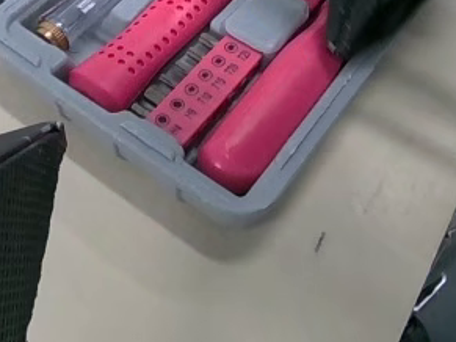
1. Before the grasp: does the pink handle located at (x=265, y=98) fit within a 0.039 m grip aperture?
yes
